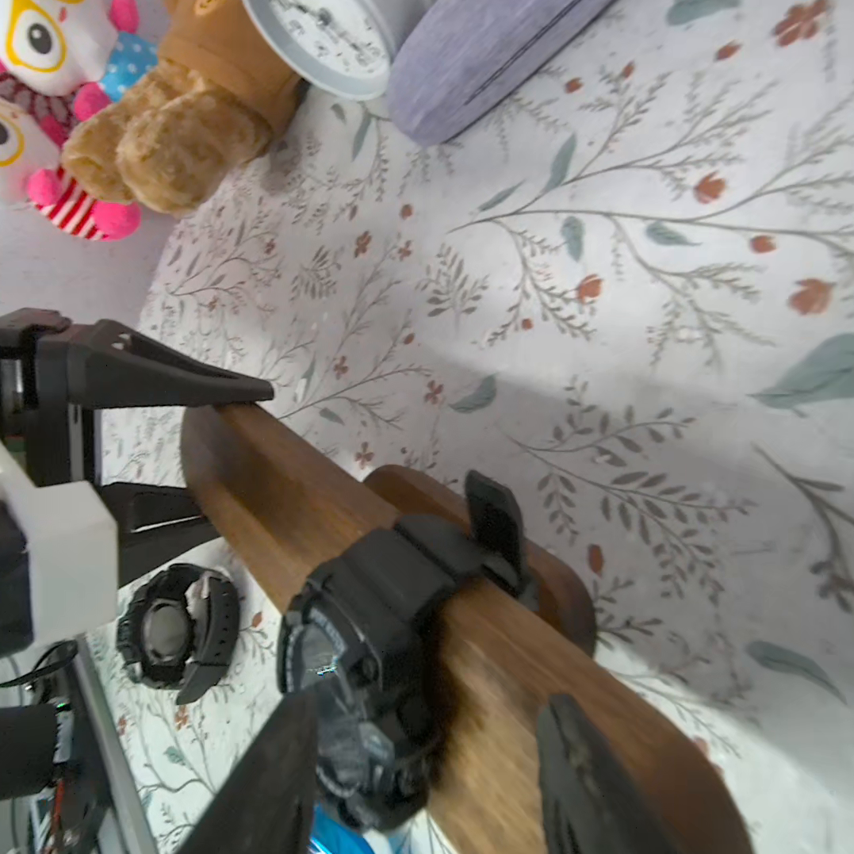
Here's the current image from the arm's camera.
> How far is the brown wooden stand at (x=287, y=506) from me, looking through this camera? Answer in a sentence.
By my estimate, the brown wooden stand at (x=287, y=506) is 177 mm from the camera.
> How far to the left or right of where the gripper is pointing is the brown wooden stand at (x=287, y=506)? Answer in a sentence.
The lateral move that lines the hand up with the brown wooden stand at (x=287, y=506) is 48 mm to the left.
> What direction, left or right, puts the gripper in line with the chunky black watch at (x=361, y=612)? Answer in a sentence.
Relative to the gripper, the chunky black watch at (x=361, y=612) is on the left.
> If the gripper moves 10 mm in the direction it points, is it still short of the chunky black watch at (x=361, y=612), or not?
yes
